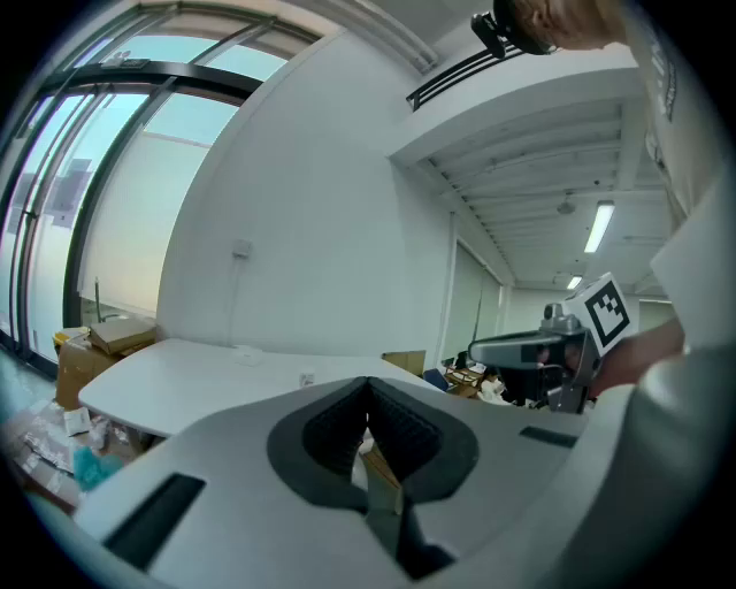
Q: depth of pixel column 380, row 208
Roughly is fine.
A: Approximately 1.3 metres
Q: whether pixel column 328, row 273 is farther from the viewer than pixel column 470, row 291
Return a boolean.
A: False
Q: What's the z-distance of pixel column 407, row 204 from the camera? Roughly is fine.
A: Approximately 1.4 metres
Q: Is it pixel column 345, row 324 or pixel column 438, row 381 that's farther from the camera?
A: Pixel column 438, row 381
